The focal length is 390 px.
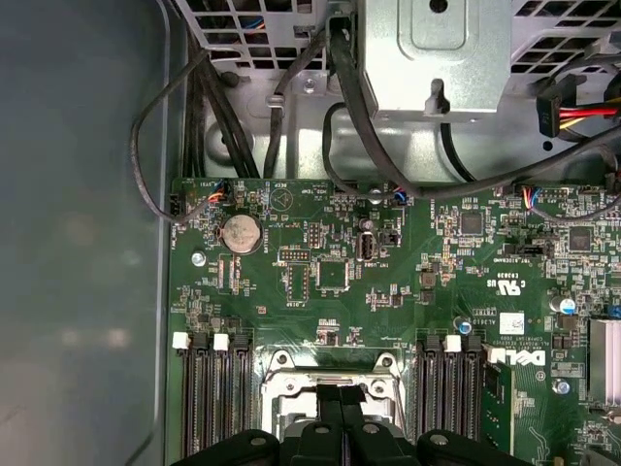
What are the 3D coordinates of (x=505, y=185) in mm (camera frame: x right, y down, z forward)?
(104, -28, 205)

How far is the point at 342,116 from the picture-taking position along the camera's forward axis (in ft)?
0.729

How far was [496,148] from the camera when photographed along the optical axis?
219 millimetres

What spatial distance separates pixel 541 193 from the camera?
0.673 feet

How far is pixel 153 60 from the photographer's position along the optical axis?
0.622 feet

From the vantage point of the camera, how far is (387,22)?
0.126 metres

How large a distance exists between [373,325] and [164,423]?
125 millimetres

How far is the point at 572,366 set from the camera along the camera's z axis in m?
0.203

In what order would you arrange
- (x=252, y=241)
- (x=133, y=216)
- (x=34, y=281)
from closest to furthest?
(x=34, y=281)
(x=133, y=216)
(x=252, y=241)

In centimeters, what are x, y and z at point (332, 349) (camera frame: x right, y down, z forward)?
(1.2, 6.0, 20.5)

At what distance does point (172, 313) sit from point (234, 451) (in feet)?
0.426

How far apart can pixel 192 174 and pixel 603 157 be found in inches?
8.93

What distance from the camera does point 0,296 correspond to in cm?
10.0

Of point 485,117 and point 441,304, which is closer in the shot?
point 485,117

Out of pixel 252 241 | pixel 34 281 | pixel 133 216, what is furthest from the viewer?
pixel 252 241

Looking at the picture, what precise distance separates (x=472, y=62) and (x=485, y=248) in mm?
110

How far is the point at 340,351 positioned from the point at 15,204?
0.514ft

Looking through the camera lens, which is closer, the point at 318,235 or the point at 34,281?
the point at 34,281

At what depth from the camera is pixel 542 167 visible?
191 millimetres

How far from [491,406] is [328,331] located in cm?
8.8

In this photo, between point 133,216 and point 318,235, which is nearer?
point 133,216

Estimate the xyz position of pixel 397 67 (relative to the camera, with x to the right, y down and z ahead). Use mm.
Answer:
(28, -56, 125)

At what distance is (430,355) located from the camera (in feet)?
0.627
